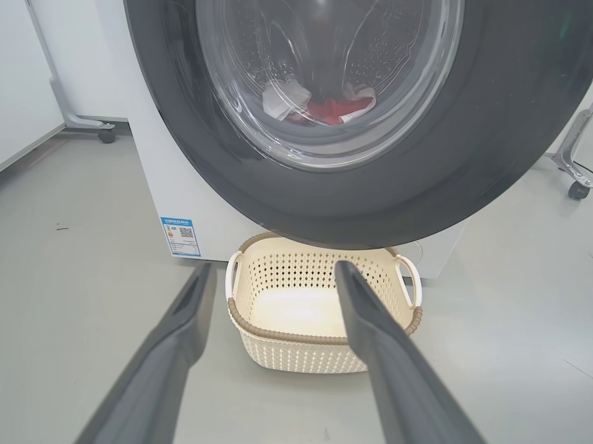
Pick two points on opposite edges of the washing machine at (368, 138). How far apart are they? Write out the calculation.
Actual span: about 50.1 cm
Edges: (135, 138), (554, 138)
Span in pixels = 554 - 135 = 419 px
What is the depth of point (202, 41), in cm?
37.9
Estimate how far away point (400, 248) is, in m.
0.544
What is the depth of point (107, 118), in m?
1.132
